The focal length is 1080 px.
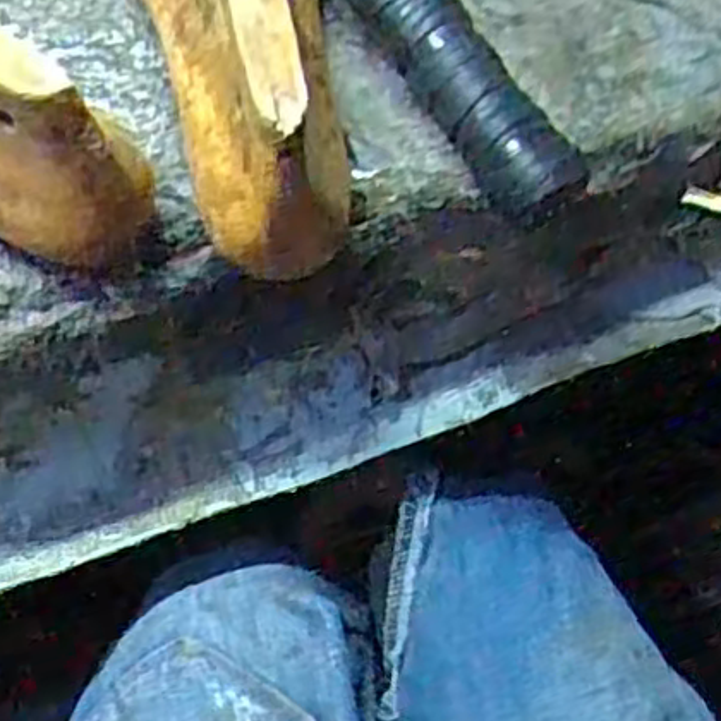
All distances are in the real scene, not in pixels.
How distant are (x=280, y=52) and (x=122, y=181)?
69 millimetres

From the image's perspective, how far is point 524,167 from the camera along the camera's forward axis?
1.304 feet

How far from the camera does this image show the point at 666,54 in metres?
0.45

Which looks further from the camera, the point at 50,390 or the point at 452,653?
the point at 452,653

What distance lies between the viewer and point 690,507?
1076 mm

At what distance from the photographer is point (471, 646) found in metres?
0.48

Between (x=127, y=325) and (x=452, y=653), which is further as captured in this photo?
(x=452, y=653)

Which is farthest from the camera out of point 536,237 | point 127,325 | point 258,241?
point 536,237

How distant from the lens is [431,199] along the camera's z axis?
1.394 ft

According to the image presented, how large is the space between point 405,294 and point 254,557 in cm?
26.3

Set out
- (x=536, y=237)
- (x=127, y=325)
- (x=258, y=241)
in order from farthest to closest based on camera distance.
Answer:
(x=536, y=237), (x=127, y=325), (x=258, y=241)

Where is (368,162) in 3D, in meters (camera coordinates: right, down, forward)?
(0.003, -0.075, 0.426)

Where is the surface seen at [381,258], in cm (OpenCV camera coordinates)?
(0.9, -4.0, 44.1)

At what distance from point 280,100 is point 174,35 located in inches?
3.41

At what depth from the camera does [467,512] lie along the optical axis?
510 mm

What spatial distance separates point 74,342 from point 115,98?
0.330 ft

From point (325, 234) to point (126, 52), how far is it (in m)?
0.13

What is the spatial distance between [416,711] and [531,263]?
21.2 centimetres

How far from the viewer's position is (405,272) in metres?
0.45

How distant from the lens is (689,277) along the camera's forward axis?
19.74 inches

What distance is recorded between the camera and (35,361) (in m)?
0.41

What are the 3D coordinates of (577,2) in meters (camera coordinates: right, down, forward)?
(0.090, -0.148, 0.467)

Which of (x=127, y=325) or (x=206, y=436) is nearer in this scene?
(x=127, y=325)
